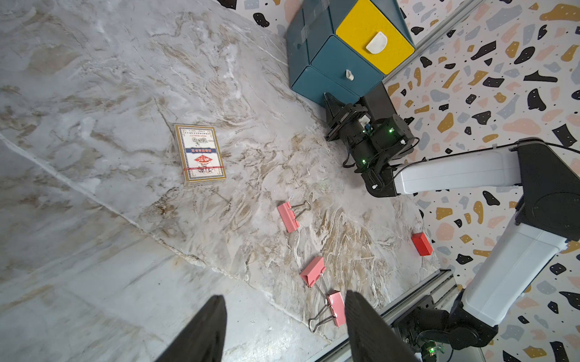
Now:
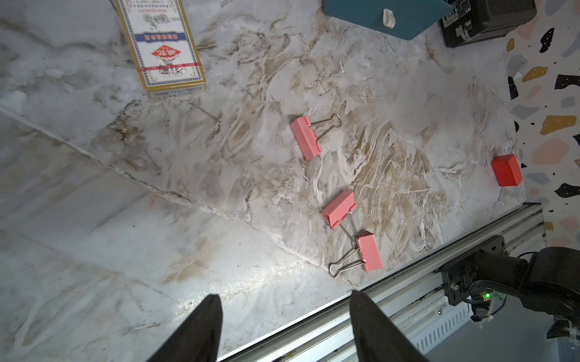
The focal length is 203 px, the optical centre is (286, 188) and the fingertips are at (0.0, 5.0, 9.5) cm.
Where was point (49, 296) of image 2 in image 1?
[74, 352]
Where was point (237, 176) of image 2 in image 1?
[240, 244]
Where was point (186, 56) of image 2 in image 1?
[215, 162]
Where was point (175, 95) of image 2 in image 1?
[202, 185]
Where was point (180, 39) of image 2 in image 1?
[212, 152]
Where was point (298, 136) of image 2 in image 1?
[283, 215]
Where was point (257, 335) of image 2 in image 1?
out of view
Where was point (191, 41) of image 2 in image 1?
[219, 153]
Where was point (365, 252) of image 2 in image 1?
[335, 308]
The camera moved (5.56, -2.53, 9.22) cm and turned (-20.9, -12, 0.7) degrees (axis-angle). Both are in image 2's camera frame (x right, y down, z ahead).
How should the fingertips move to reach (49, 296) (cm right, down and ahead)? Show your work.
In image 1: (74, 352)
Lens distortion: small
Corrected for the turn = (74, 352) rotated by (20.9, 12, -0.7) degrees = (174, 242)
Disparity in x = 174 - 49 = 125 px
Pixels from centre = 174 - 286 = -112 px
Depth = (focal length × move right - pixels from centre × move ahead) / disparity = (203 × 5.56 - (-112) × 9.22) / 125 = (1128.68 - (-1032.64)) / 125 = 2161.32 / 125 = 17.3 cm
Right of the camera ≈ -20.3 cm
Down from the camera ≈ 8.7 cm
Offset = (right, down, depth) - fingertips = (-20.3, 8.7, 17.3) - (0.0, 5.0, 9.5) = (-20.3, 3.7, 7.8) cm
Between the fingers? no
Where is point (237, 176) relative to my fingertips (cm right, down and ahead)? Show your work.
In image 1: (240, 244)
Lens distortion: small
Corrected for the turn = (240, 244) rotated by (20.9, 12, -0.7) degrees = (285, 168)
Disparity in x = 285 - 237 = 48 px
Pixels from centre = 285 - 286 = -1 px
Depth = (focal length × move right - pixels from centre × move ahead) / disparity = (203 × 5.56 - (-1) × 9.22) / 48 = (1128.68 - (-9.22)) / 48 = 1137.9 / 48 = 23.7 cm
Right of the camera = (x - centre x) × depth / focal length = (237 - 286) × 23.7 / 203 = -5.7 cm
Down from the camera = (y - centre y) × depth / focal length = (176 - 188) × 23.7 / 203 = -1.4 cm
Offset = (right, down, depth) - fingertips = (-5.7, -1.4, 23.7) - (0.0, 5.0, 9.5) = (-5.7, -6.4, 14.2) cm
Between the fingers? no
